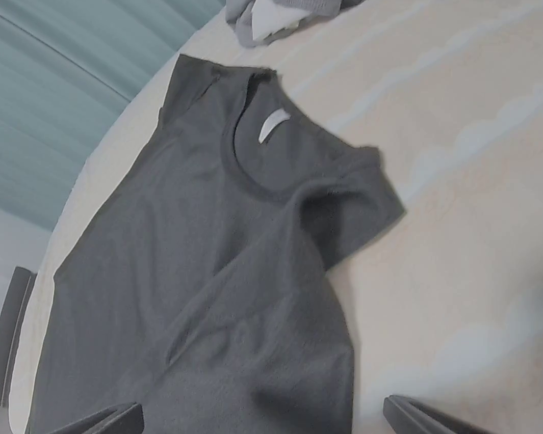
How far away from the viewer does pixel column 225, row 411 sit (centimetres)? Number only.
10
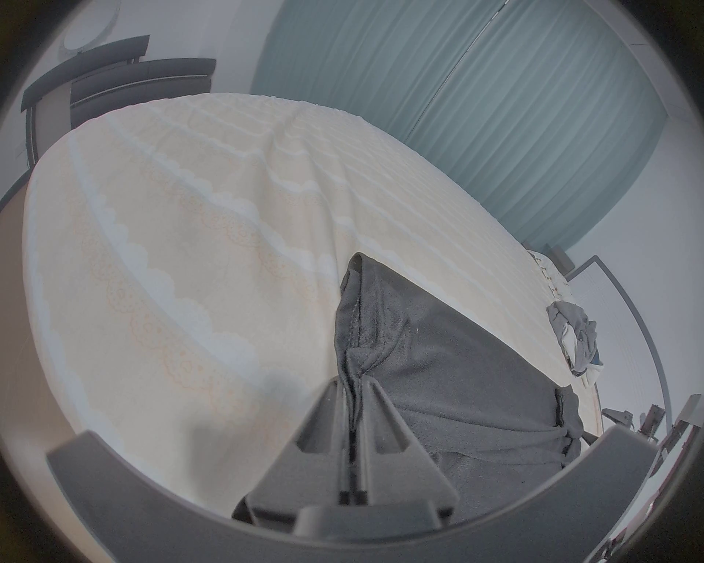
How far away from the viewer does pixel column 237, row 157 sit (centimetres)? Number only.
17
